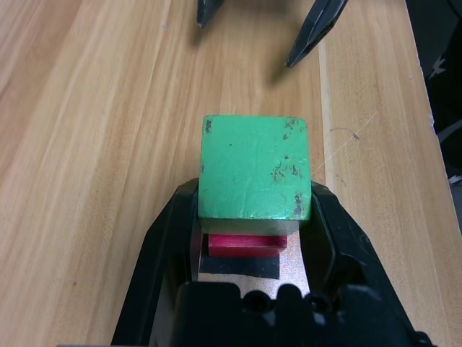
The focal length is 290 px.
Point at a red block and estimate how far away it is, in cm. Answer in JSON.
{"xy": [232, 246], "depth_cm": 14.1}
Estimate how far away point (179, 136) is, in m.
0.209
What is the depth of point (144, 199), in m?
0.188
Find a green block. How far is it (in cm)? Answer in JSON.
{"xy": [255, 180], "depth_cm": 9.9}
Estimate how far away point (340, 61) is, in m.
0.245
